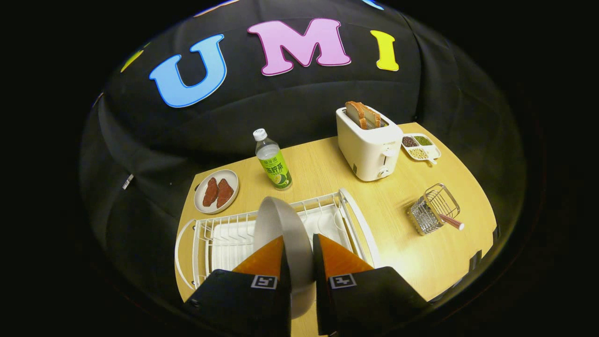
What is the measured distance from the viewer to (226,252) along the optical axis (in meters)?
0.312

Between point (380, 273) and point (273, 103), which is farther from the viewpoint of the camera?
point (273, 103)

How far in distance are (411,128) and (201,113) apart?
867 mm

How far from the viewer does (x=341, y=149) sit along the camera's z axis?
1.640 ft

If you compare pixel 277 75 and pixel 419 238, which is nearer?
pixel 419 238

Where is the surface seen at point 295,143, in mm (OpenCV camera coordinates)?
(-36, -147, 627)

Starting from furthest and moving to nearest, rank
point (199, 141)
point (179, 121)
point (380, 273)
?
1. point (199, 141)
2. point (179, 121)
3. point (380, 273)

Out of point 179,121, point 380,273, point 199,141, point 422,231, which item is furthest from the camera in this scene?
point 199,141

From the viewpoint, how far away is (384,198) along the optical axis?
1.190 ft

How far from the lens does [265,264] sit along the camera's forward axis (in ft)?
0.282

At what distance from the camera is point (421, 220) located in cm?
25.7

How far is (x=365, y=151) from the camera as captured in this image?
330 mm

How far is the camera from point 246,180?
498 mm

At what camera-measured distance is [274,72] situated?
15.07 inches

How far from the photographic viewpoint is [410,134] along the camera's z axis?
0.485 meters

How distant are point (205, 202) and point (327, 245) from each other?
18.46 inches

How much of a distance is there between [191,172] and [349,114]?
2.342ft

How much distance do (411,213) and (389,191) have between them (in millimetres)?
101

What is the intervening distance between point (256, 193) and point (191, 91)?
46.2cm

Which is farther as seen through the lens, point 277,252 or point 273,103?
point 273,103

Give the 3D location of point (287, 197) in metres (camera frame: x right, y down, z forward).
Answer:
(-0.047, 0.075, 0.429)

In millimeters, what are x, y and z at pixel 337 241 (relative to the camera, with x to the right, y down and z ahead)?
(75, 170, 303)

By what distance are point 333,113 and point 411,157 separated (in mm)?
355
